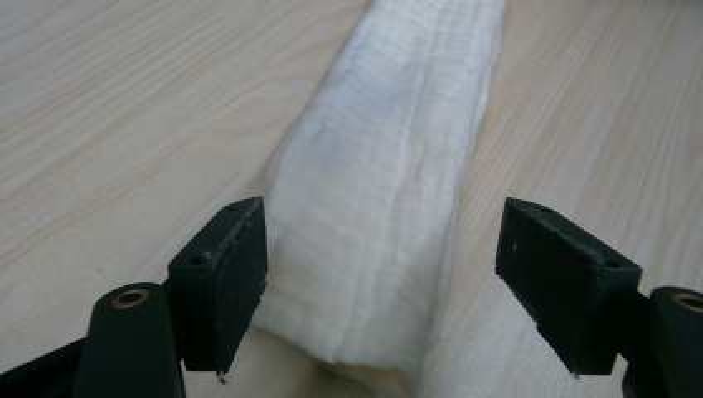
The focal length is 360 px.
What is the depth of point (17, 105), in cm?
15.6
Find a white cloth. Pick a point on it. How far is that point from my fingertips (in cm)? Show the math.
Where the fingertips would meet: pixel (382, 223), depth ≈ 11.4 cm
White cloth: pixel (370, 165), depth ≈ 15.8 cm
Forward = object depth − fingertip depth = 15.8 − 11.4 = 4.4 cm
Right of the fingertips ≈ -0.1 cm
Down from the fingertips ≈ -2.2 cm
Total distance = √(forward² + right² + down²) = √(4.4² + (-0.1)² + (-2.2)²) = 4.9 cm
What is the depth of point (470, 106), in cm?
17.8
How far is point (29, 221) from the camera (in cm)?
13.4
